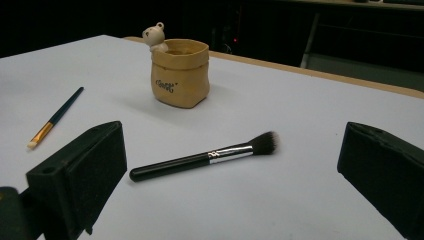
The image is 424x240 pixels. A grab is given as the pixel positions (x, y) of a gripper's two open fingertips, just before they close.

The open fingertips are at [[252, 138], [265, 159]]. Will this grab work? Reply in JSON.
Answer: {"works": false, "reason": "off_balance"}

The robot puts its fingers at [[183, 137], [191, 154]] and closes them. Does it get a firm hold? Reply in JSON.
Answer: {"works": false, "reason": "misses"}

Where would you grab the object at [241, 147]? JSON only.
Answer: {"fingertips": [[191, 149], [237, 174]]}

